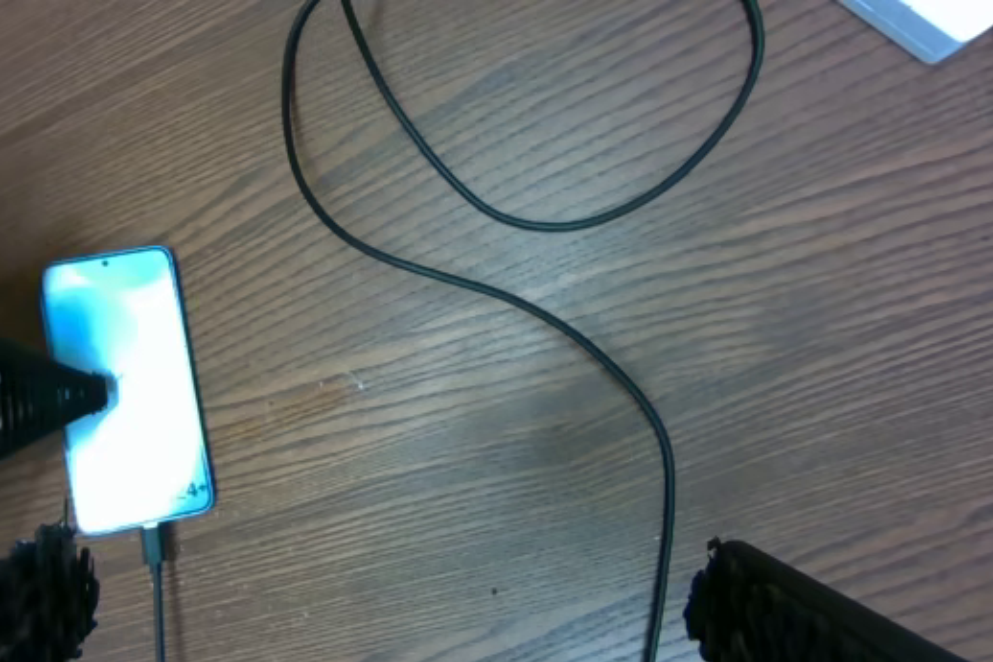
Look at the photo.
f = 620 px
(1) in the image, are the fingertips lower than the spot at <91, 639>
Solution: No.
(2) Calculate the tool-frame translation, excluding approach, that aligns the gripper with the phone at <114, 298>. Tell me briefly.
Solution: Move the gripper 0.180 m left and 0.060 m down.
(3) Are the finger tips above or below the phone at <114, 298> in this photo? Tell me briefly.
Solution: In the photo, the finger tips are below the phone at <114, 298>.
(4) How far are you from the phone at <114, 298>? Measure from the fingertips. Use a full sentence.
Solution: Measured at the fingertips, my distance to the phone at <114, 298> is 0.338 m.
